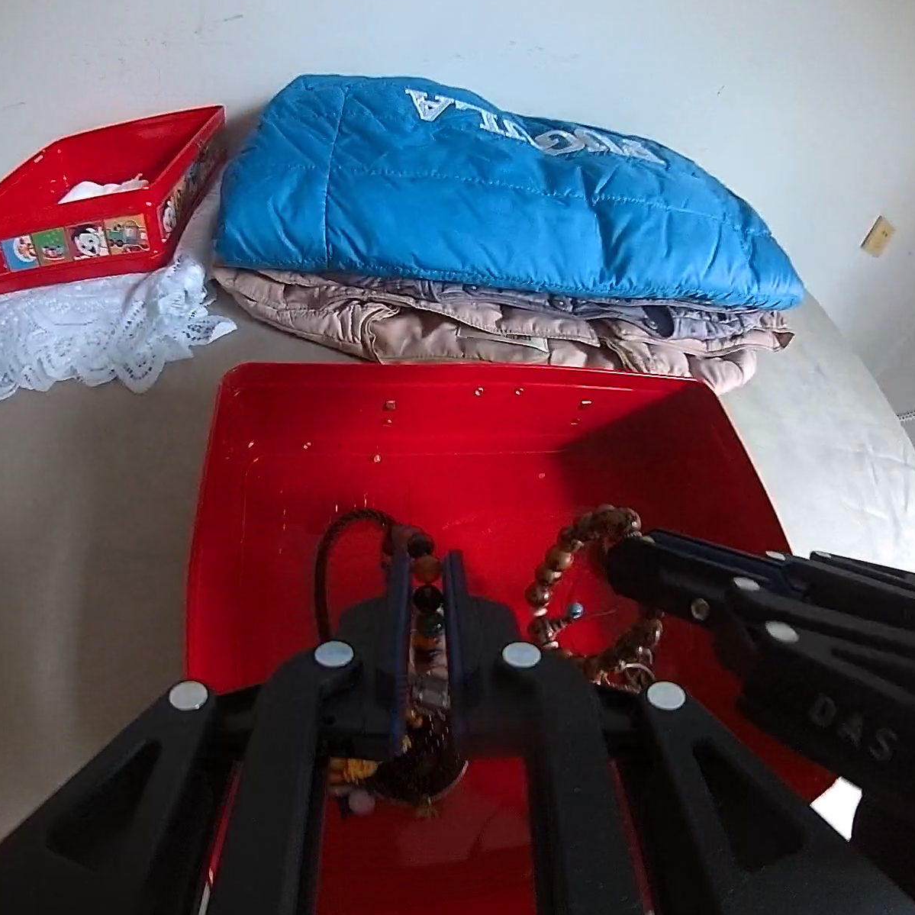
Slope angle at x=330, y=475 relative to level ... 6 degrees
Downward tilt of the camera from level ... 53 degrees
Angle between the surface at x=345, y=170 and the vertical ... 65 degrees
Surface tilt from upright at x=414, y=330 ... 82 degrees
